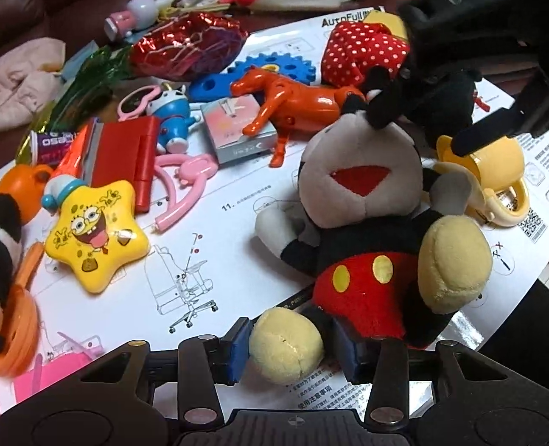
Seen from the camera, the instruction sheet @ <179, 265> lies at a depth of 24.6 centimeters.
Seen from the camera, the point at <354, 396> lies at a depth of 17.8 centimeters.
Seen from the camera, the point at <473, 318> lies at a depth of 20.0 centimeters.
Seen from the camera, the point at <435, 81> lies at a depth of 11.7 centimeters.
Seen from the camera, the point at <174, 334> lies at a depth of 21.2 centimeters.
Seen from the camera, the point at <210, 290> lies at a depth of 23.2 centimeters.
